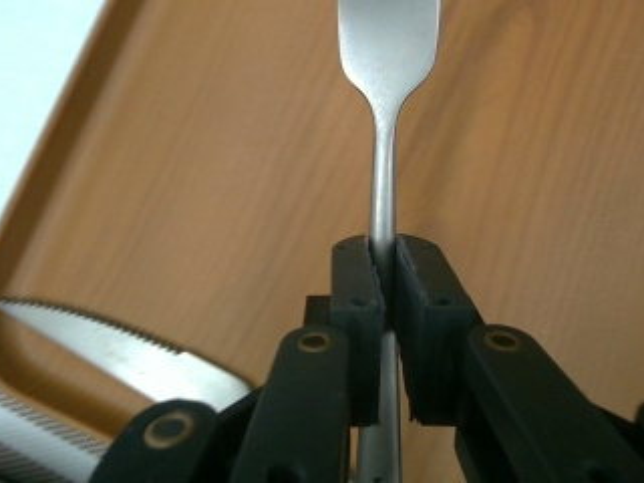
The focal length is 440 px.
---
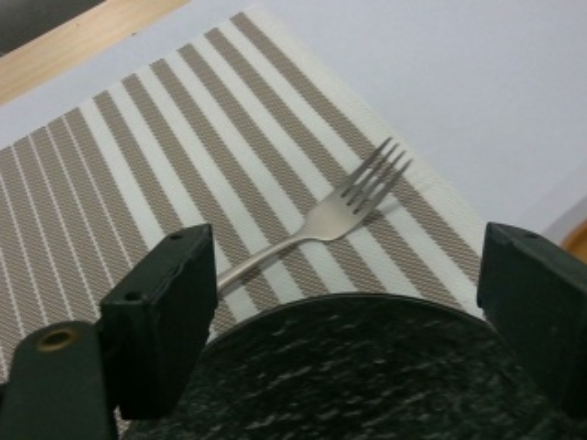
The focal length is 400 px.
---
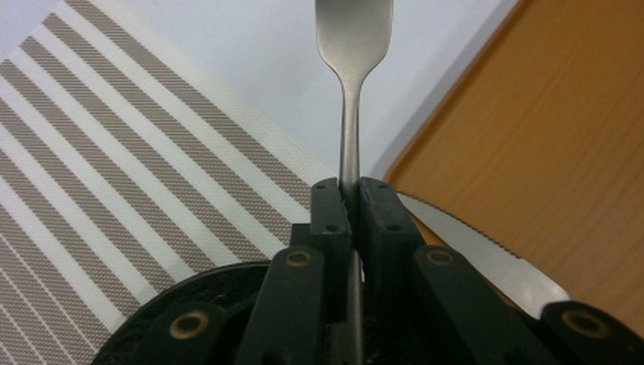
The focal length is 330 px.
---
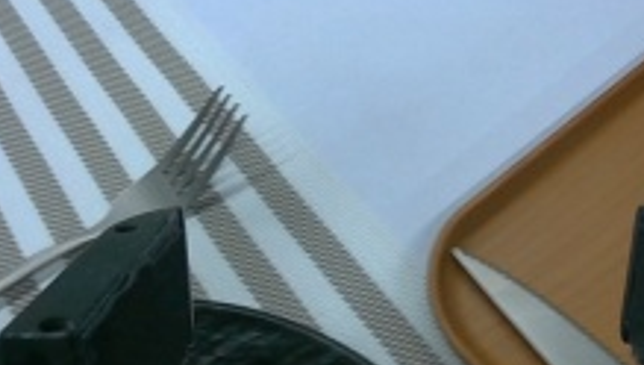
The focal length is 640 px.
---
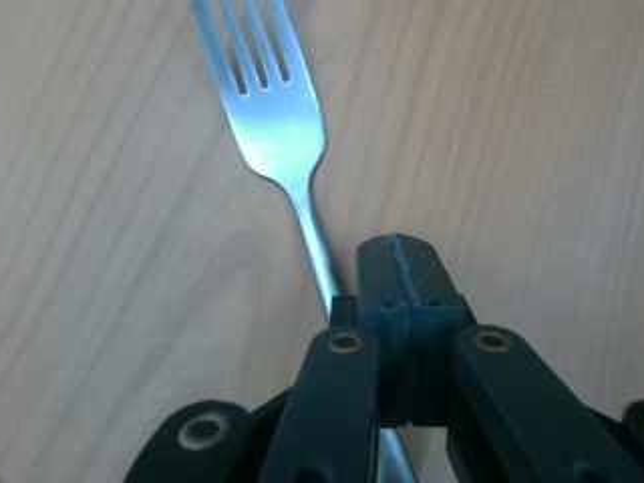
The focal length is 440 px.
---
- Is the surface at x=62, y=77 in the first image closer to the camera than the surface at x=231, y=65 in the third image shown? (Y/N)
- Y
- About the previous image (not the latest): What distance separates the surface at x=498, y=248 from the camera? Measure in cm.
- About 20.6 centimetres
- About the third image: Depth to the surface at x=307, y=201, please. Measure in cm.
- About 18.8 centimetres
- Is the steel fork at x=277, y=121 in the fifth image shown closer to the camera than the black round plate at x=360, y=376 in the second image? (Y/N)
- Y
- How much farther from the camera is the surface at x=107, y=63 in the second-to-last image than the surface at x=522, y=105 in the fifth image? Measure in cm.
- 16.2 centimetres
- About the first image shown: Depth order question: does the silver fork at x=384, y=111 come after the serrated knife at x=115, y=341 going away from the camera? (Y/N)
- N
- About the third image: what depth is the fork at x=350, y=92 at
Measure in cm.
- About 9.6 centimetres
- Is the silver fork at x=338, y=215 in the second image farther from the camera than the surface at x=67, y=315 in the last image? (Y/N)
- Y
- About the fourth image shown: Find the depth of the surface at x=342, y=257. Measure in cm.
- About 21.5 centimetres
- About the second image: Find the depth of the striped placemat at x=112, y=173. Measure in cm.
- About 25.5 centimetres
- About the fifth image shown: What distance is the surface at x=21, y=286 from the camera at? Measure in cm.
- About 12.1 centimetres
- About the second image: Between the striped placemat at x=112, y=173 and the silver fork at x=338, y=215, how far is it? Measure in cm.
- About 14.6 centimetres
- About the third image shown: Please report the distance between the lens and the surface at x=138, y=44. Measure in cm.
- About 22.4 centimetres
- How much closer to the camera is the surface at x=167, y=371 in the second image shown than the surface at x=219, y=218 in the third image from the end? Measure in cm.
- 11.8 centimetres
